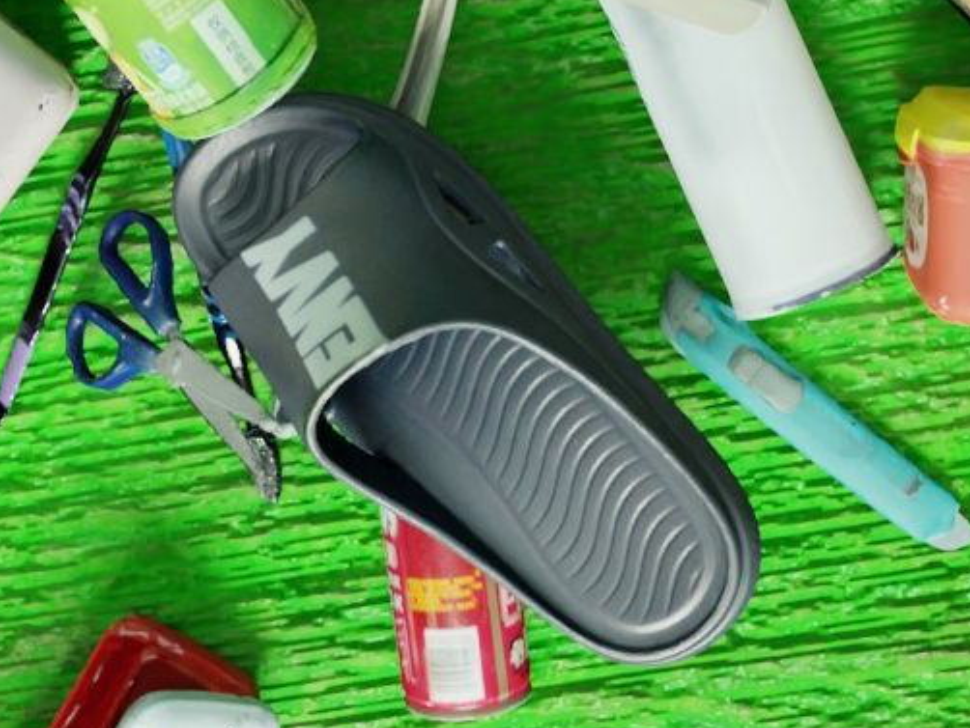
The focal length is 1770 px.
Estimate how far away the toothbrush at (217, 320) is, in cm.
73.9
